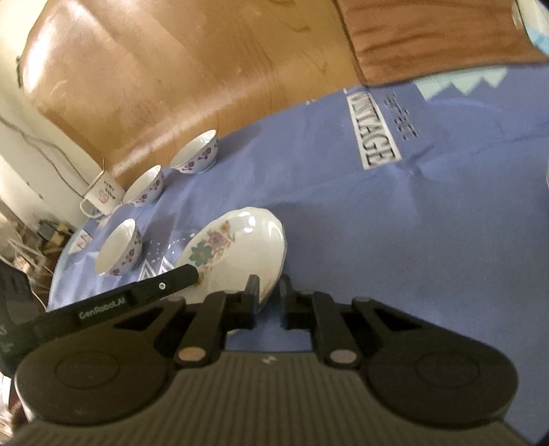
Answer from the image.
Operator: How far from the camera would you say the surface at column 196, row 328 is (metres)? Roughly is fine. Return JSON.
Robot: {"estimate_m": 0.07}
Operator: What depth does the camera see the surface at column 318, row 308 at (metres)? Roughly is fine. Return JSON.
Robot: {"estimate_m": 0.08}
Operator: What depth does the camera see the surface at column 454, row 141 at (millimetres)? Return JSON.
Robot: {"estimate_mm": 168}
